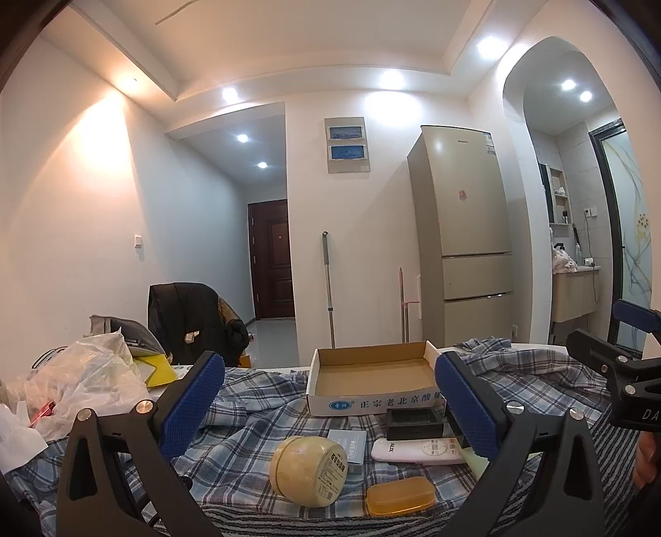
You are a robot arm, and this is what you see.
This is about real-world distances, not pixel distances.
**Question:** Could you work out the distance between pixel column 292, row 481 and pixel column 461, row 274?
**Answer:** Approximately 1.40m

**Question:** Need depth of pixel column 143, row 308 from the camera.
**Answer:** Approximately 1.66m

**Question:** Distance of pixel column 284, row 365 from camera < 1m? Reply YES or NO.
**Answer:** NO

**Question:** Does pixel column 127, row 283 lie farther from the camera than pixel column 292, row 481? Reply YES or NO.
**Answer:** YES

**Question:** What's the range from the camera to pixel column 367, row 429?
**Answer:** Approximately 0.30m

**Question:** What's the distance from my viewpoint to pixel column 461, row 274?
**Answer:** Approximately 1.31m

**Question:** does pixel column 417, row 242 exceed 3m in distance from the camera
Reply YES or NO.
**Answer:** NO

